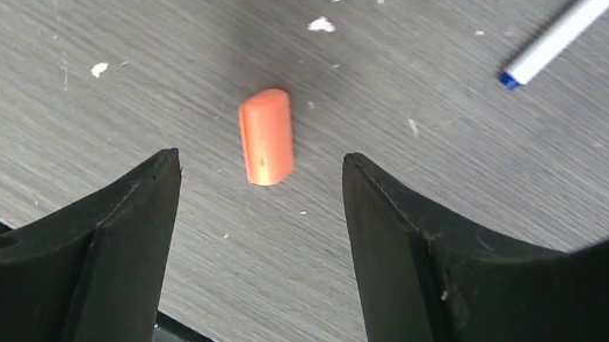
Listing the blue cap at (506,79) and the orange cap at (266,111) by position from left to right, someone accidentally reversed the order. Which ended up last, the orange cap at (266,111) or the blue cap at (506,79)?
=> the orange cap
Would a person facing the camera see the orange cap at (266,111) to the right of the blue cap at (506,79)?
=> yes
